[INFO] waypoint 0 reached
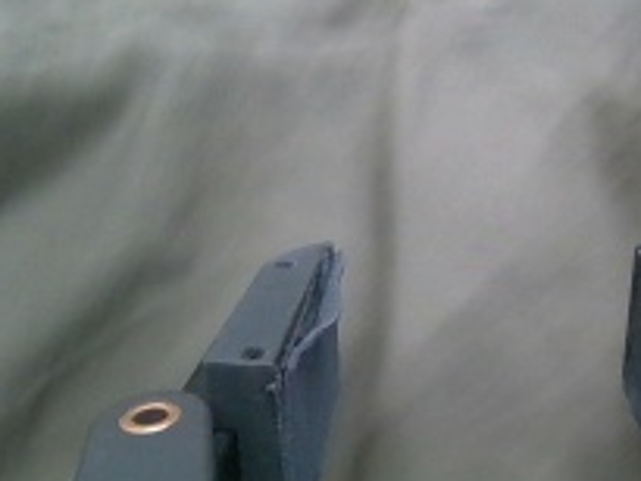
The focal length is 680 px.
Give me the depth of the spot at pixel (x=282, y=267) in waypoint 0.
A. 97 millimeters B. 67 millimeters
A
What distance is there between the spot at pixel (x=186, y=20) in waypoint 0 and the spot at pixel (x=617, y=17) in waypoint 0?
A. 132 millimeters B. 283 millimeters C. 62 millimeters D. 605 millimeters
A
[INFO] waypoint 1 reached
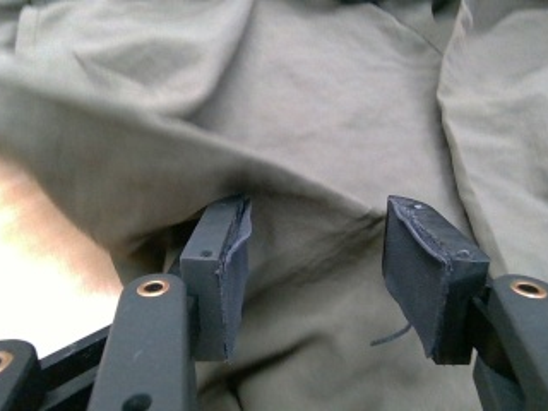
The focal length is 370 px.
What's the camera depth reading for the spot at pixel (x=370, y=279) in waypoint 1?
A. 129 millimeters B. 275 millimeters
A
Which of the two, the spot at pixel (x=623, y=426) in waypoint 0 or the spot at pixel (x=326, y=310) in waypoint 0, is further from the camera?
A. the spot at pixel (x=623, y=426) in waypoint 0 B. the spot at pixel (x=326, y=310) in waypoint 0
A
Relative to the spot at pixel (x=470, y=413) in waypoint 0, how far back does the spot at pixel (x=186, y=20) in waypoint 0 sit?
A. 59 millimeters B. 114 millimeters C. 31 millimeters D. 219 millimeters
A
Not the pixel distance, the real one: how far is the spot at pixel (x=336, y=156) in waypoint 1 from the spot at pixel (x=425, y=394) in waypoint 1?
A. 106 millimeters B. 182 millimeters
A
